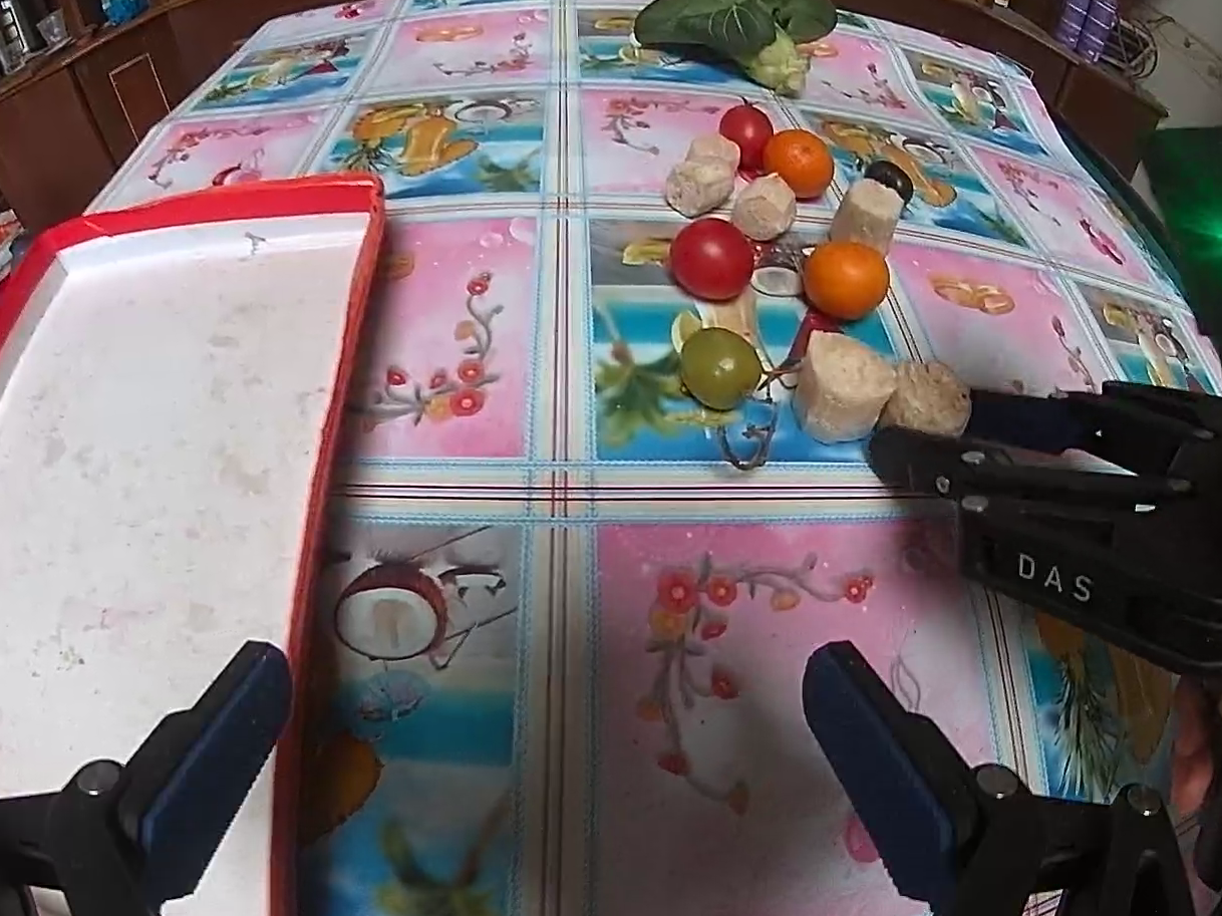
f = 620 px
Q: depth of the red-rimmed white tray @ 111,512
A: Looks like 17.8 centimeters.
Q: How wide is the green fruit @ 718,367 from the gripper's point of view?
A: Around 2.7 centimeters, I'd say.
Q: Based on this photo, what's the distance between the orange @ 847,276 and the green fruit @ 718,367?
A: Close to 7.1 centimeters.
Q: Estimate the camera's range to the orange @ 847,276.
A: 20.0 centimeters, roughly.
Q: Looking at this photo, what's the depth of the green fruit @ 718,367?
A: I'd estimate 18.6 centimeters.
